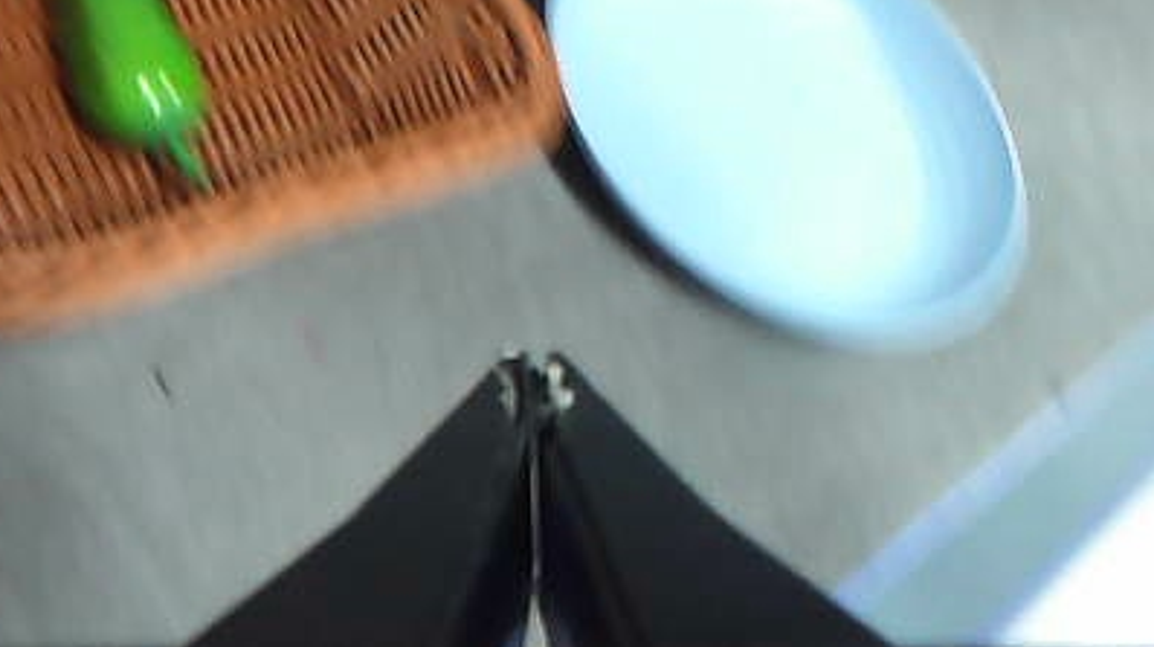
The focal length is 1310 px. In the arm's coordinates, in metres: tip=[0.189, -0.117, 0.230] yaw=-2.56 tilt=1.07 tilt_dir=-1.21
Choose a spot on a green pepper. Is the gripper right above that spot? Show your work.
Green pepper: pixel (137, 79)
Where the gripper would land: below the picture
Error right in the picture: about -0.044 m
Error up in the picture: about 0.173 m
Picture right, in the arm's axes = (cos(yaw), sin(yaw)) = (cos(-2.56), sin(-2.56)) = (-0.836, -0.549)
Picture up, in the arm's axes = (-sin(yaw), cos(yaw)) = (0.549, -0.836)
Move = error right * picture right + error up * picture up = -0.044 * (-0.836, -0.549) + 0.173 * (0.549, -0.836) = (0.132, -0.120) m
Target = tip + move = (0.189, -0.117) + (0.132, -0.120) = (0.321, -0.237) m
Length of the move = sqrt(0.132^2 + (-0.120)^2) = 0.178 m
Lined up (within 0.02 m)? 0.178 >= 0.02, so no
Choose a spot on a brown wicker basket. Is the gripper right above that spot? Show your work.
Brown wicker basket: pixel (375, 56)
Where the gripper would land: below the picture
Error right in the picture: about 0.023 m
Error up in the picture: about 0.218 m
Picture right, in the arm's axes = (cos(yaw), sin(yaw)) = (cos(-2.56), sin(-2.56)) = (-0.836, -0.549)
Picture up, in the arm's axes = (-sin(yaw), cos(yaw)) = (0.549, -0.836)
Move = error right * picture right + error up * picture up = 0.023 * (-0.836, -0.549) + 0.218 * (0.549, -0.836) = (0.100, -0.195) m
Target = tip + move = (0.189, -0.117) + (0.100, -0.195) = (0.289, -0.312) m
Length of the move = sqrt(0.100^2 + (-0.195)^2) = 0.219 m
Lined up (within 0.02 m)? 0.219 >= 0.02, so no
